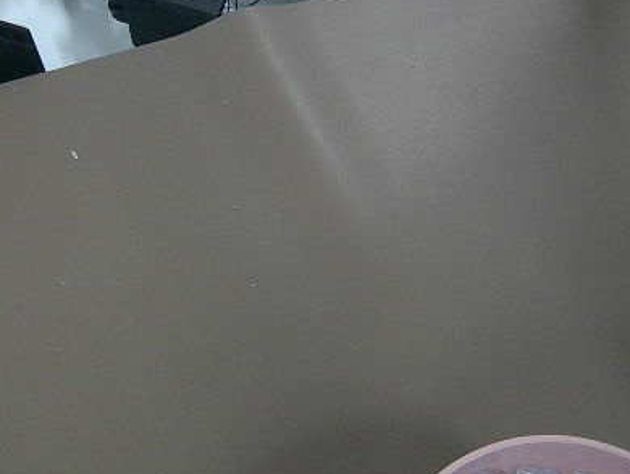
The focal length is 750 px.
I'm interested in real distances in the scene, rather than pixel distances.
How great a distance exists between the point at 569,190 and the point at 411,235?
0.409ft

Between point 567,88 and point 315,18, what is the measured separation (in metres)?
0.203

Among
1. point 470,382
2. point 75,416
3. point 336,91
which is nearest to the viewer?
point 75,416

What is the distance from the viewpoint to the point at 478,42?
1.939 ft

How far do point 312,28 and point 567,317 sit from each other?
286 millimetres

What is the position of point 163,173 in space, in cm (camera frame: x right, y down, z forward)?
(-10.6, -4.4, 52.3)

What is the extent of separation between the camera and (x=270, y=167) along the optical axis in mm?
532

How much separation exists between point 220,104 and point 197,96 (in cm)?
1.8

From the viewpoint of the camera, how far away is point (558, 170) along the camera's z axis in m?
0.552

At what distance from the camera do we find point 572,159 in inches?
21.92

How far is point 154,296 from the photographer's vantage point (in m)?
0.488

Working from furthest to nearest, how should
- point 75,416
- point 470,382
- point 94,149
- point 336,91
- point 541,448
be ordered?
point 336,91 → point 94,149 → point 470,382 → point 75,416 → point 541,448

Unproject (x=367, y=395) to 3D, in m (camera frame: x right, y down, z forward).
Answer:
(0.033, 0.099, 0.476)

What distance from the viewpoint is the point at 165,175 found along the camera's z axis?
20.57 inches

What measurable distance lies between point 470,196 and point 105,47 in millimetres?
371

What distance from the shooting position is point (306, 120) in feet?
1.803

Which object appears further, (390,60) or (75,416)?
(390,60)

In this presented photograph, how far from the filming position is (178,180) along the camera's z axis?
0.522m

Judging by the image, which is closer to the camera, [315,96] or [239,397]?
[239,397]

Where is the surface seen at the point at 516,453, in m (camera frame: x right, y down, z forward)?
(0.100, 0.108, 0.384)

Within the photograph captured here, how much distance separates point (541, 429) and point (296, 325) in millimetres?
166

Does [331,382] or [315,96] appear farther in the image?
[315,96]

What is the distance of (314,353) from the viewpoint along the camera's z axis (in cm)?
48.4
